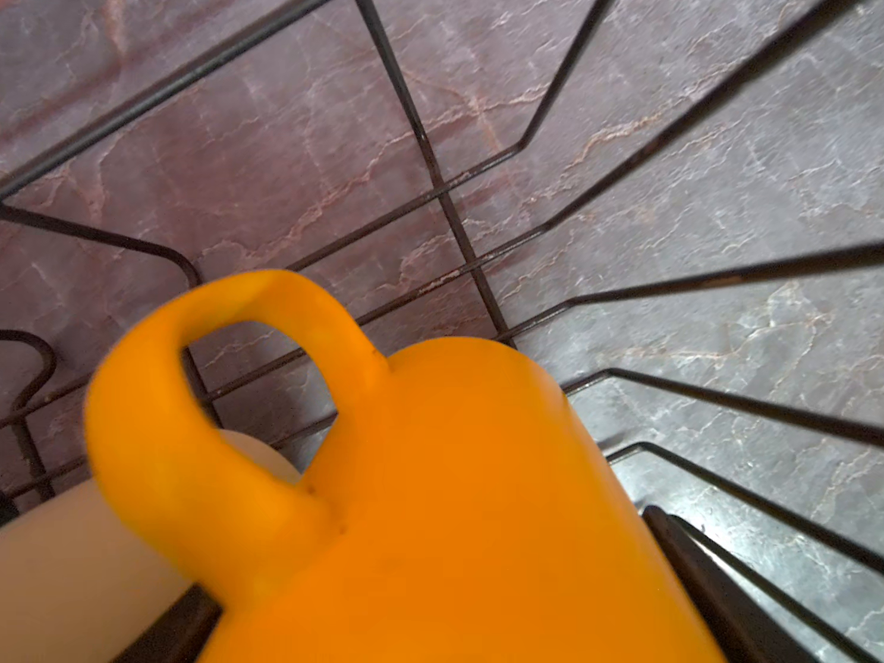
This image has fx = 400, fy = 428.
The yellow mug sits 0.05 meters from the gripper's fingertips.
